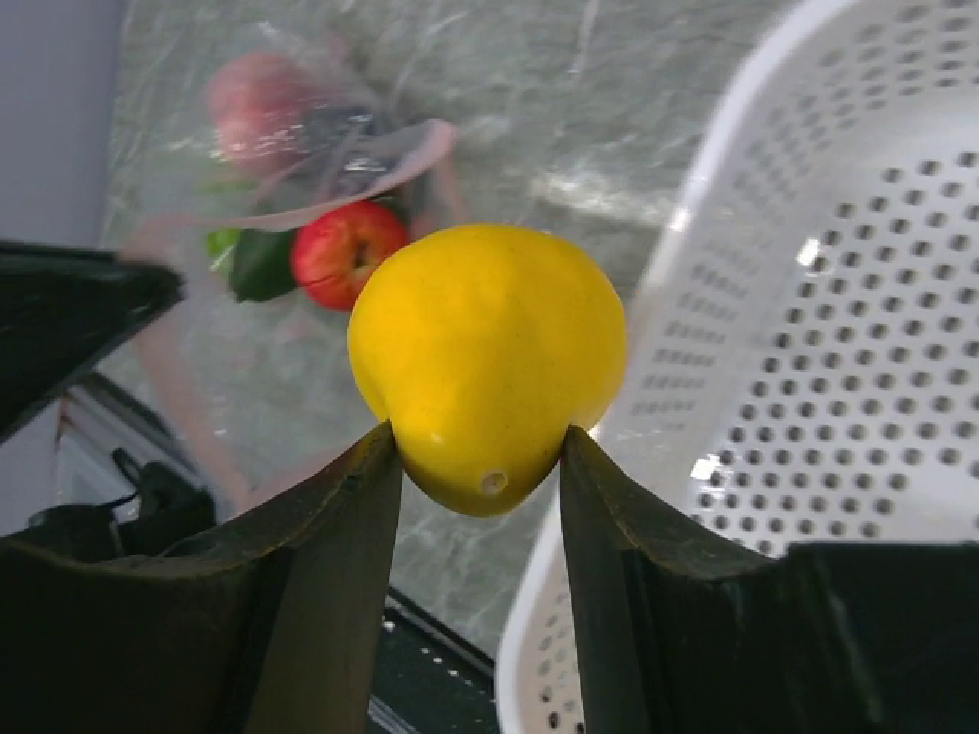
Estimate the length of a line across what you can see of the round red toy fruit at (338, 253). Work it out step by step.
Actual size ~ 6.2 cm
Endpoints: (306, 291), (380, 205)
Size in pixels = sqrt((380 - 306)**2 + (291 - 205)**2) = 113 px
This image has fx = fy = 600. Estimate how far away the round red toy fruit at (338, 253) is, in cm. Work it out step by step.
Depth = focal length * actual size / size in pixels = 600 * 6.2 / 113 = 32.9 cm
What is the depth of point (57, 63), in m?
0.567
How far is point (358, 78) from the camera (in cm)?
40.5
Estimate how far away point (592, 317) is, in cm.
14.6
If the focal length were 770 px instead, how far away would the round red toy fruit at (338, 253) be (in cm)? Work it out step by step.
Depth = focal length * actual size / size in pixels = 770 * 6.2 / 113 = 42.2 cm
